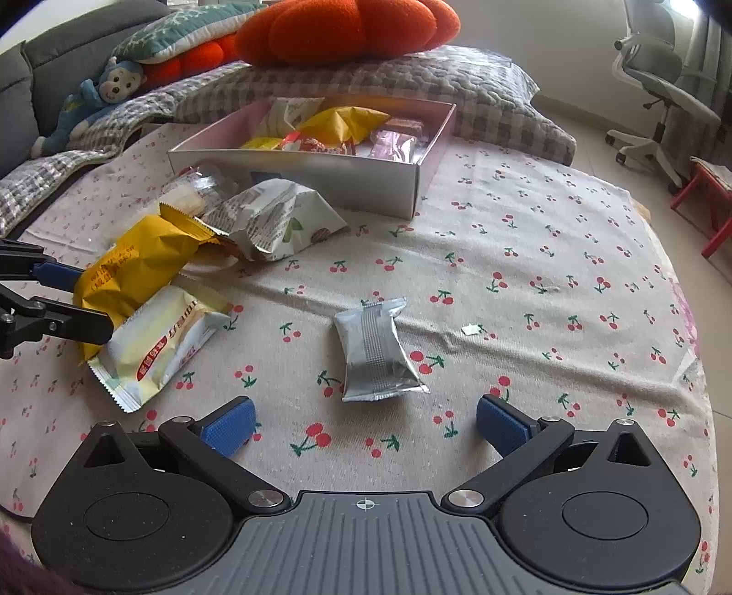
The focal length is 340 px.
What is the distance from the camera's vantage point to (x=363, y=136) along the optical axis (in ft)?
1.105

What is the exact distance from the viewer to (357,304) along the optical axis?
195 mm

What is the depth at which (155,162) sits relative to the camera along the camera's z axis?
0.388 meters

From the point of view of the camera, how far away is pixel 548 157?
1.139 ft

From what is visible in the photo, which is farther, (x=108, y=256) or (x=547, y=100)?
(x=547, y=100)

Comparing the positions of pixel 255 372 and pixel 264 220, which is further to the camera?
pixel 264 220

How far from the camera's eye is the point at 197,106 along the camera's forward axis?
0.446 m

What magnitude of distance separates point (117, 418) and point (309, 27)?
0.482m

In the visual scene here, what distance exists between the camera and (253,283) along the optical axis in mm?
207

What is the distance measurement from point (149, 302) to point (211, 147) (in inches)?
9.52

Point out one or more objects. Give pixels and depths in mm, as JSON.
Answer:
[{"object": "grey-printed packet", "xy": [279, 219], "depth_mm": 190}, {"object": "silver packet", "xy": [375, 351], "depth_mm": 154}, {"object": "pale yellow packet", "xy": [160, 343], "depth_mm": 161}]

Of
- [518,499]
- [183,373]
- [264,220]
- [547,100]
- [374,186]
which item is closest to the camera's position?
[518,499]

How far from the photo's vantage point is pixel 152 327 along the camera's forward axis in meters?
0.166

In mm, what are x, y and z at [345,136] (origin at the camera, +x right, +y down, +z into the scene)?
(-20, -168, 289)

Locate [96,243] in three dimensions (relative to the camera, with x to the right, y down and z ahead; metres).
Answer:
(-0.278, -0.075, 0.265)

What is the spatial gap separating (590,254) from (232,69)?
82.8 cm

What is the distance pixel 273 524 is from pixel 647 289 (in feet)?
0.950

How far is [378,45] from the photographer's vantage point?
14.39 inches
